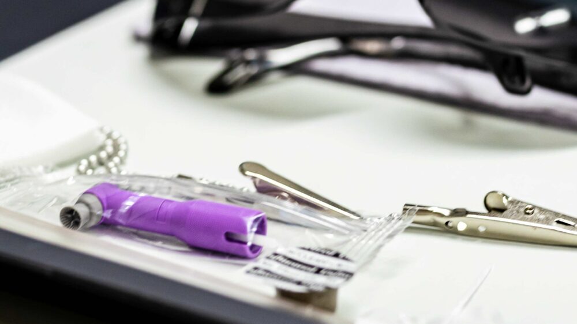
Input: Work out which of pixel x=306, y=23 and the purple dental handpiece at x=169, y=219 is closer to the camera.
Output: the purple dental handpiece at x=169, y=219
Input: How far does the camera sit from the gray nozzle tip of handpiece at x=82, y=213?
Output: 228 millimeters
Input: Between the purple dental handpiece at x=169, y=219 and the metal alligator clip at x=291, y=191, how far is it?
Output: 29 millimeters
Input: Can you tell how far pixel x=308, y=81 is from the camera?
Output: 340 millimeters
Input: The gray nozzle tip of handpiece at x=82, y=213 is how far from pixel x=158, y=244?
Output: 17 millimeters
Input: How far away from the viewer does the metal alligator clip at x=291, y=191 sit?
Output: 240 millimeters
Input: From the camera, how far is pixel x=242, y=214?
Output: 220 millimeters
